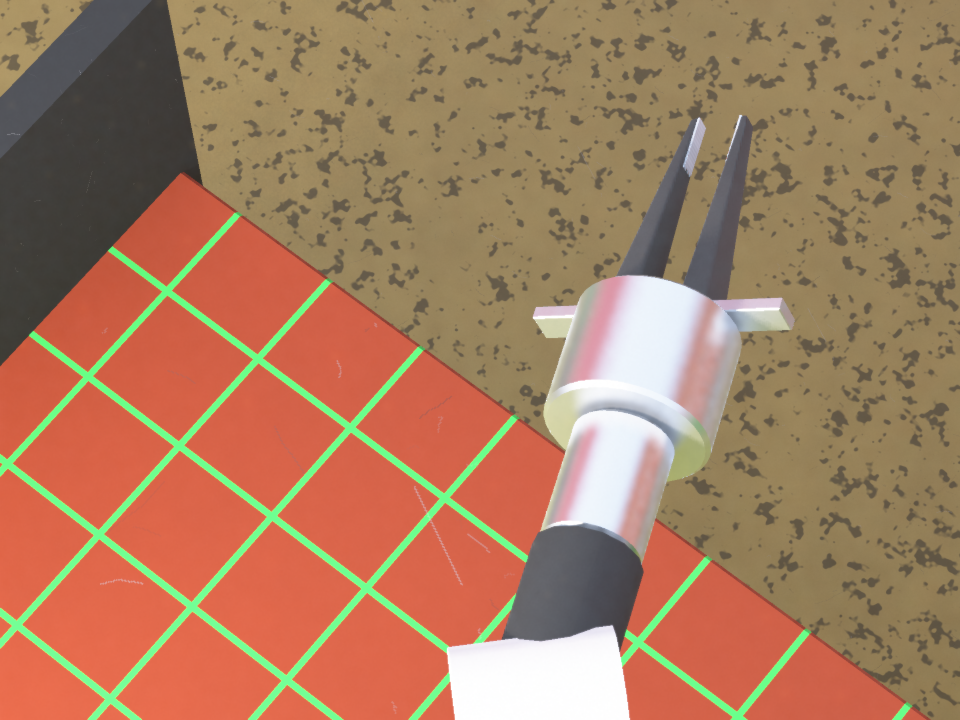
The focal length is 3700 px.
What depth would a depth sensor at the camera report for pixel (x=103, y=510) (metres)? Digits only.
1.69
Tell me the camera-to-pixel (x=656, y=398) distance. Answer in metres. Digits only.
1.43
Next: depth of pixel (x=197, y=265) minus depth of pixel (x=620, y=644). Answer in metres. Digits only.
0.34
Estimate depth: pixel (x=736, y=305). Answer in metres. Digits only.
1.46
